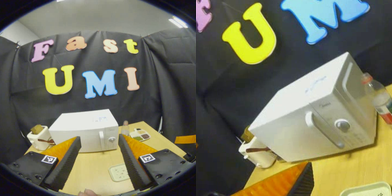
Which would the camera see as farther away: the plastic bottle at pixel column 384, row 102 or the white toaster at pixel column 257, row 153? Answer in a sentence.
The white toaster is the more distant one.

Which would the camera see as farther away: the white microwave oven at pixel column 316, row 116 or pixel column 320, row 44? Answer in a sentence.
Pixel column 320, row 44 is the more distant one.

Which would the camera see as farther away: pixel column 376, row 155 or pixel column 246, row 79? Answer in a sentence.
Pixel column 246, row 79 is the more distant one.

